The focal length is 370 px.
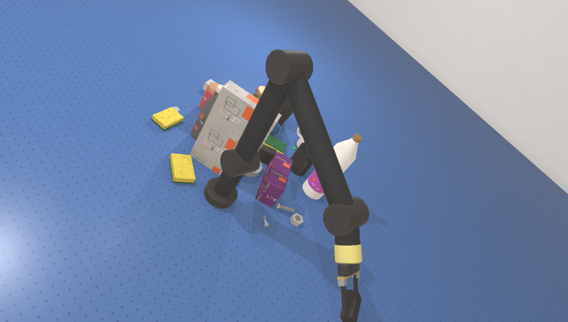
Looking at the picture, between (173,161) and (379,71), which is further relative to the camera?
(379,71)

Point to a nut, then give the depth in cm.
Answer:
(298, 218), 131.5 cm

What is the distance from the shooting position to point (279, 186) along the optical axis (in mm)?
1247

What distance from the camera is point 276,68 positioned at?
2.922ft

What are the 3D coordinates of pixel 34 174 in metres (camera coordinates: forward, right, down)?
(0.964, -0.649, 0.034)

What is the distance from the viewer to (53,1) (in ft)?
4.817

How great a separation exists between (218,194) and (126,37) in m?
0.847

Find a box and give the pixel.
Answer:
[274,180]

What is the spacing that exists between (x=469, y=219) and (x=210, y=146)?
4.758ft

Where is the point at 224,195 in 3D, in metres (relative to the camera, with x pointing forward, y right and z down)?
(1.172, -0.187, 0.109)

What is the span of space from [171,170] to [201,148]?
0.125 m

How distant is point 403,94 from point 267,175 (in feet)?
5.841

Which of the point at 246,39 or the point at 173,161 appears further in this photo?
the point at 246,39

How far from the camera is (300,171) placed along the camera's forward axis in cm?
142.6

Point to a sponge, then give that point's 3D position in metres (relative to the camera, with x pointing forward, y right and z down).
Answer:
(167, 119), at (1.302, -0.411, -0.147)

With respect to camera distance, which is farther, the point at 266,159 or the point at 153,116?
the point at 266,159

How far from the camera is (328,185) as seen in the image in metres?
0.910

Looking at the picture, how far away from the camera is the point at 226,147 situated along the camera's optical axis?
1207 mm

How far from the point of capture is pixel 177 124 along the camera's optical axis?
1.348 metres

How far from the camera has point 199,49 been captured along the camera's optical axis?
5.780 ft
